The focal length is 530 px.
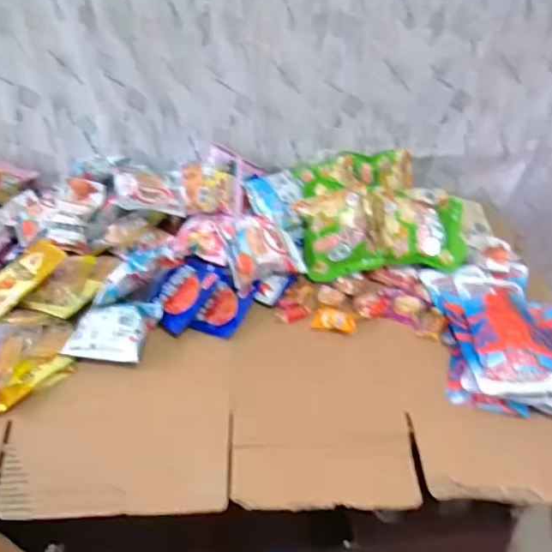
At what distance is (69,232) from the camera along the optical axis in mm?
886

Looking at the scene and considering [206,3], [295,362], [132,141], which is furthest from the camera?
[132,141]

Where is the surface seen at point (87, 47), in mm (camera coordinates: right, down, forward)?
(-328, -398, 893)

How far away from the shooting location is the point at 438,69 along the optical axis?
95.1 centimetres

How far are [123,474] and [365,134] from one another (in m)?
0.722

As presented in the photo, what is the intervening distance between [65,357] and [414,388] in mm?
479

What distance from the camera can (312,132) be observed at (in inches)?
39.51

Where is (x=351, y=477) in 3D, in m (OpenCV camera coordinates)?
(0.090, 0.242, 0.647)

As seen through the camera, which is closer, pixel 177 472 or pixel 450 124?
pixel 177 472

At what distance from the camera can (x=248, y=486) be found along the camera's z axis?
0.622 meters

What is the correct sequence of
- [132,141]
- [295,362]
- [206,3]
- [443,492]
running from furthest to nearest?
[132,141]
[206,3]
[295,362]
[443,492]

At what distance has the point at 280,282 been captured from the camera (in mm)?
849

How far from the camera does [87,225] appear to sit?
90.3 cm

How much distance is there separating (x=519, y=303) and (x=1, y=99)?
949mm

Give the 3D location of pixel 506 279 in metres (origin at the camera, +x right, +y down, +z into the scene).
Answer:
(0.361, 0.004, 0.841)

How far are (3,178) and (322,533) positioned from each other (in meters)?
0.901

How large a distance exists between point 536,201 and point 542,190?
23 mm

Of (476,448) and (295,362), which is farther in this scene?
(295,362)

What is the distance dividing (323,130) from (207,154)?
0.231 metres

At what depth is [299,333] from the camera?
0.787 m

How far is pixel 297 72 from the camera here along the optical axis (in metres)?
0.940

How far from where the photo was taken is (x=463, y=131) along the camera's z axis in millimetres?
1015

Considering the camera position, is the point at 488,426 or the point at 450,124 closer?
the point at 488,426
